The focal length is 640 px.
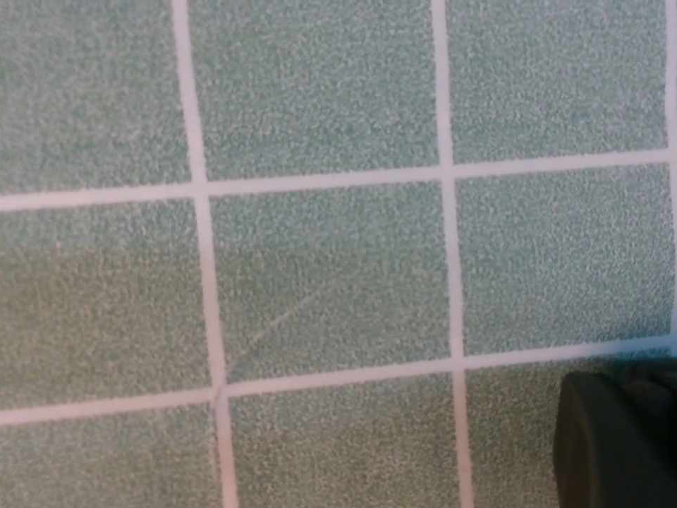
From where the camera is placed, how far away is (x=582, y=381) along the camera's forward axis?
0.355ft

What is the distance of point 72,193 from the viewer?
0.117m

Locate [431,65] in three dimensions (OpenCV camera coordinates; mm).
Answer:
(18, -35, 119)

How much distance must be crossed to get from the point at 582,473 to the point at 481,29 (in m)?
0.081

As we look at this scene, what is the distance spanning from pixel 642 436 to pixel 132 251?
9.1cm

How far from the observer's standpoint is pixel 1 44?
0.114 m

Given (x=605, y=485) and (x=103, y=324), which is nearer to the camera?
(x=605, y=485)

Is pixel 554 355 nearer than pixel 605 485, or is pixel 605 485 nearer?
pixel 605 485

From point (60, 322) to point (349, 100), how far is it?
67 mm

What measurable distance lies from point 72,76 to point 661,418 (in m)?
0.114

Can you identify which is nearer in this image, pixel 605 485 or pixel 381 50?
pixel 605 485

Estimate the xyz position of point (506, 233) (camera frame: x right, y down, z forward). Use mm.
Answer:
(33, -4, 124)

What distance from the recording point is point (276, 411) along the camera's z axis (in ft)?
0.410

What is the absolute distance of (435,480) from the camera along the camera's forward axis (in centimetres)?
12.9

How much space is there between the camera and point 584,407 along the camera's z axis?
0.100m

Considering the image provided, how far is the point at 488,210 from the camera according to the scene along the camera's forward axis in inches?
4.87

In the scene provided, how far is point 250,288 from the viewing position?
0.121 meters

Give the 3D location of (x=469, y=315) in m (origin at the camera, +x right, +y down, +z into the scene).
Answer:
(0.026, 0.012, 0.126)

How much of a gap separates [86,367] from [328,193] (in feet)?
0.180

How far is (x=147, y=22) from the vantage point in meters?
0.115

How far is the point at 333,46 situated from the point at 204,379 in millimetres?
67
